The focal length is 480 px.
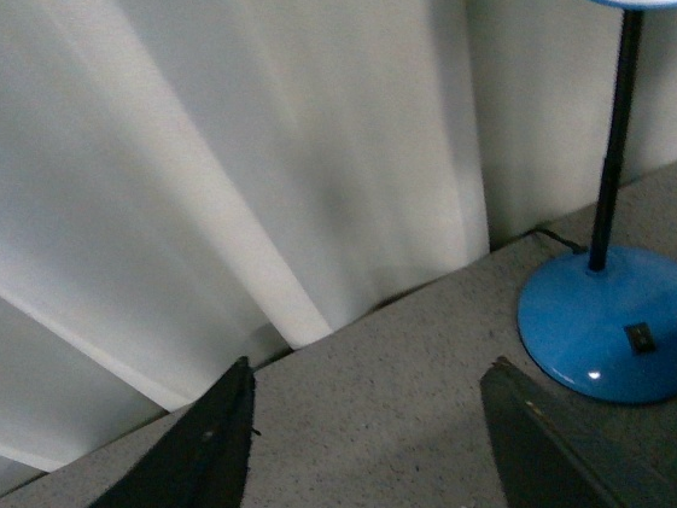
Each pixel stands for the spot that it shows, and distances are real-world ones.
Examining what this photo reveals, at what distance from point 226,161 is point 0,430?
12.67 inches

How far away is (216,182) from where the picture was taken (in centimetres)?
30.4

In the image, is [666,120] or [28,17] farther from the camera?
[666,120]

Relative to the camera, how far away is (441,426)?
0.378 m

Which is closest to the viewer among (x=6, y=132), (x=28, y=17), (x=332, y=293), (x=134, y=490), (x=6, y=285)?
(x=134, y=490)

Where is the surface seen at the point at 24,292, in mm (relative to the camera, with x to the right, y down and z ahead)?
(-206, 25, 306)

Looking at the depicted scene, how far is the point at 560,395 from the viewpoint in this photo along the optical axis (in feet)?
1.210

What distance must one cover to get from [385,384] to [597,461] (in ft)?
1.162

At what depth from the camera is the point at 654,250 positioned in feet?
1.398

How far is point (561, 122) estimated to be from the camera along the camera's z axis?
0.400 meters

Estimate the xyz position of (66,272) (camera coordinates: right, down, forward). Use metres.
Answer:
(-0.185, 0.012, 0.320)

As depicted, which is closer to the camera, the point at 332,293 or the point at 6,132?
the point at 6,132

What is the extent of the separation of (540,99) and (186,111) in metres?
0.274

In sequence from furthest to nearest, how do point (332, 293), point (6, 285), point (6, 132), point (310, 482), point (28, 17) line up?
point (332, 293) → point (310, 482) → point (6, 285) → point (6, 132) → point (28, 17)

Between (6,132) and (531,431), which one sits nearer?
(531,431)

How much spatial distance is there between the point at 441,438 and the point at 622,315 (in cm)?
16.6

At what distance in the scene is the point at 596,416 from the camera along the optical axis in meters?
0.351

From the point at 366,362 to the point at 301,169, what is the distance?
0.187 metres

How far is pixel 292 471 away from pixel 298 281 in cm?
15.7

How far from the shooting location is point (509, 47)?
35.4 cm

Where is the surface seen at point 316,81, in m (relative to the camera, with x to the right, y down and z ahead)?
(-0.015, -0.115, 0.325)

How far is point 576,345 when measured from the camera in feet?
1.219

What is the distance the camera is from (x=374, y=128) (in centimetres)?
35.7
